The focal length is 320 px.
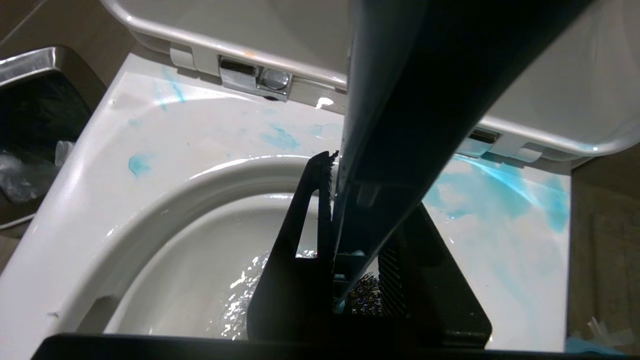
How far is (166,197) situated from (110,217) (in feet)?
0.126

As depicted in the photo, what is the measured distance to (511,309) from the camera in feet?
0.803

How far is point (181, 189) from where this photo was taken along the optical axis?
9.50 inches

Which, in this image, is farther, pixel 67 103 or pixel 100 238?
pixel 67 103

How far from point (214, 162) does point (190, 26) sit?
0.103 m

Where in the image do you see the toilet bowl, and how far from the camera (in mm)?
[165,210], 243 mm

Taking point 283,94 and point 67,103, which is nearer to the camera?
point 283,94

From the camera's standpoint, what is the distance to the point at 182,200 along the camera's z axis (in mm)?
247

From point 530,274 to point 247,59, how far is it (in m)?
0.277

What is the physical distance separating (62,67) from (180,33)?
0.940ft

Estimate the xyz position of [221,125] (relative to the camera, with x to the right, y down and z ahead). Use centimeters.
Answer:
(-8.4, -4.7, 26.2)

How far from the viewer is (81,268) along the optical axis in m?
0.212

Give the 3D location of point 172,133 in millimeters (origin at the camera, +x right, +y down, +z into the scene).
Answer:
(-121, -39, 255)

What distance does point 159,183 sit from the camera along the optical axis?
239 millimetres

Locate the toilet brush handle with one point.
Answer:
(399, 115)

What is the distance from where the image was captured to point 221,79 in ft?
0.914

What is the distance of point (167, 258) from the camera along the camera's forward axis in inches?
10.36

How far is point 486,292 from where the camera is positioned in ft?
0.813

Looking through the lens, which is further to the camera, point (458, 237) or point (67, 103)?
point (67, 103)
